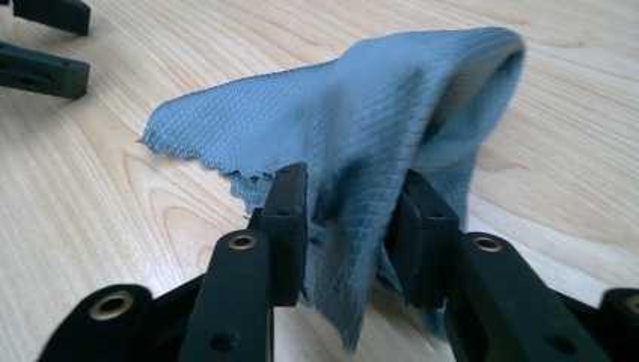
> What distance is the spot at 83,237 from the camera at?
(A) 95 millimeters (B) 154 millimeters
(B)
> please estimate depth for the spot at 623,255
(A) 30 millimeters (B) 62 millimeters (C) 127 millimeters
(C)
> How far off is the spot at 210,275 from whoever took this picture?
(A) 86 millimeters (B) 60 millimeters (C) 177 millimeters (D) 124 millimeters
(B)
